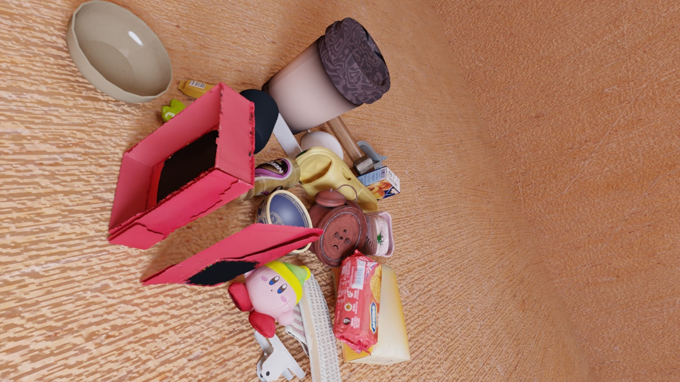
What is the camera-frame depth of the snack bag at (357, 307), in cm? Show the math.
Edges: (360, 252), (353, 350)
True span across the view ≈ 17.2 cm
Apparent span = √((360 - 353)² + (350 - 252)²) = 98 px
Focal length ≈ 490 px
Distance from the camera = focal length × true span / apparent span = 490 × 17.2 / 98 = 86.0 cm
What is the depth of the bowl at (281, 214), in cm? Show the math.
Edges: (263, 200), (310, 245)
True span across the view ≈ 11.2 cm
Apparent span = √((310 - 263)² + (245 - 200)²) = 65 px
Distance from the camera = focal length × true span / apparent span = 490 × 11.2 / 65 = 84.4 cm
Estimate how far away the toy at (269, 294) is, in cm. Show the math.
Edges: (248, 317), (309, 270)
True span across the view ≈ 11.7 cm
Apparent span = √((309 - 248)² + (317 - 270)²) = 77 px
Distance from the camera = focal length × true span / apparent span = 490 × 11.7 / 77 = 74.5 cm
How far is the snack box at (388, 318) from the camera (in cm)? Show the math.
Edges: (382, 265), (382, 364)
True span across the view ≈ 19.6 cm
Apparent span = 364 - 265 = 99 px
Distance from the camera = focal length × true span / apparent span = 490 × 19.6 / 99 = 97.0 cm
